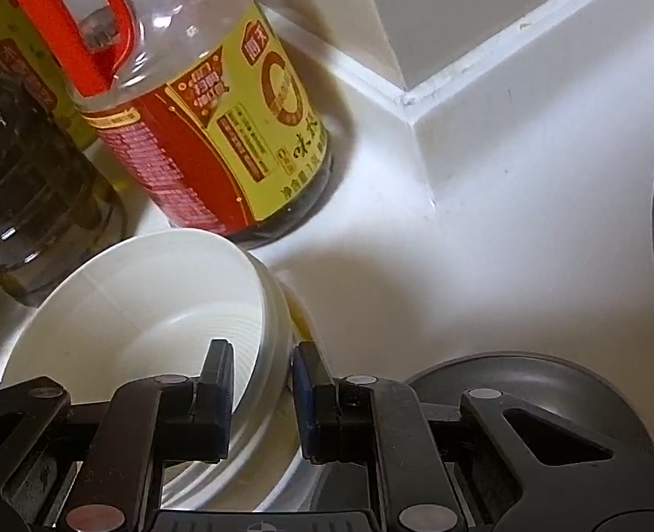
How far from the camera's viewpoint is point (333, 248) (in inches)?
12.28

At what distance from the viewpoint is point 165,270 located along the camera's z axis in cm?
19.9

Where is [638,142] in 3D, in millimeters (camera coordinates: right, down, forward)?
(174, -64, 275)

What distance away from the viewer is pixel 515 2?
0.267 meters

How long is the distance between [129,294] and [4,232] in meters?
0.176

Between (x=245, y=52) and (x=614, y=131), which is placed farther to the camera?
(x=614, y=131)

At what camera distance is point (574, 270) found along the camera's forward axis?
247 millimetres

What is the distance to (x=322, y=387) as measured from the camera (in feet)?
0.349

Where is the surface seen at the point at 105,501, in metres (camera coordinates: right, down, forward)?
(-0.026, 0.029, 0.060)

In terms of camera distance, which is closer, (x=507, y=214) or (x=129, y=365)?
(x=129, y=365)

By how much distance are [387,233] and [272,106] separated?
9.1 cm

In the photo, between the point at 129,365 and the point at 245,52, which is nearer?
the point at 129,365

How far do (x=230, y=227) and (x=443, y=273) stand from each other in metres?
0.119

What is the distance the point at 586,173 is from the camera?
27.6cm

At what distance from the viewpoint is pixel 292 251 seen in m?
0.322

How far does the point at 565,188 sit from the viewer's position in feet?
0.908

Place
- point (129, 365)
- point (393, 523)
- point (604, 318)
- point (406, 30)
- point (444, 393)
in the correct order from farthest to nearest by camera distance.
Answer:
point (406, 30)
point (604, 318)
point (129, 365)
point (444, 393)
point (393, 523)

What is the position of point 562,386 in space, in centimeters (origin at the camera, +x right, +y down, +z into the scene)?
(7.7, 4.0, 17.1)

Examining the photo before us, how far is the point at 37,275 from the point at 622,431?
0.347 m

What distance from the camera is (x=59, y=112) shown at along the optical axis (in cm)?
37.1

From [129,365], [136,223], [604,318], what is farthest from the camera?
[136,223]

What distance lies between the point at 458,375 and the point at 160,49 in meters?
0.186

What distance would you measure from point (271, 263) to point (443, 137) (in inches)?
4.68
